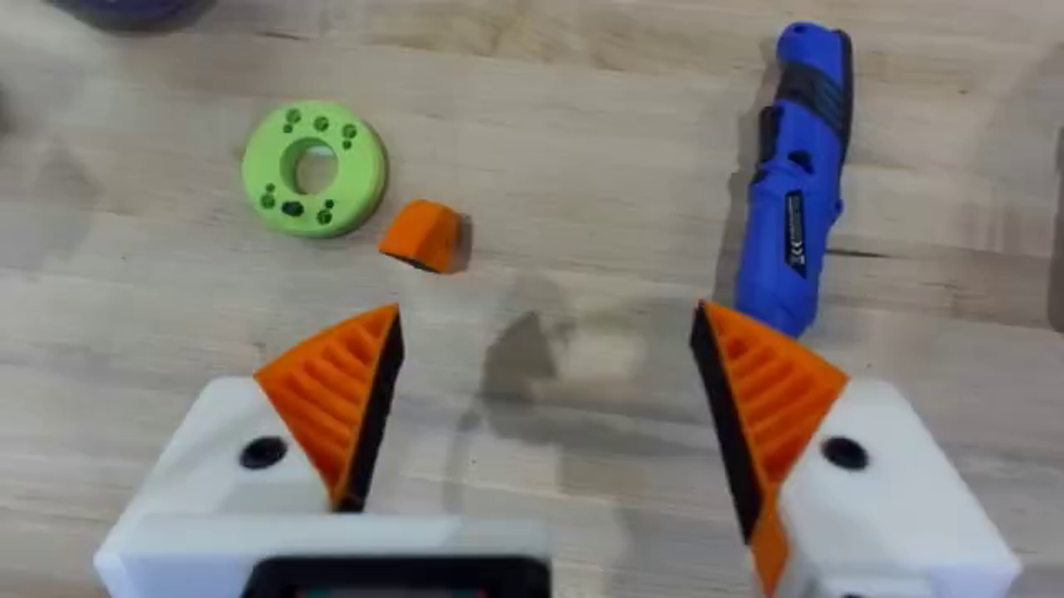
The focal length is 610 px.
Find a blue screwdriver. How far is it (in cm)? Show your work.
Pixel: (798, 185)
Endpoints: (755, 170), (839, 188)
Apparent size = √((839 − 755)² + (188 − 170)²) = 86 px
Real size ≈ 4.9 cm
Depth = focal length × real size / apparent size = 610 × 4.9 / 86 = 34.8 cm
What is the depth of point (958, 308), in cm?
38.5
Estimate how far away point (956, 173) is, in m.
0.391
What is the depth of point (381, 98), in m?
0.412
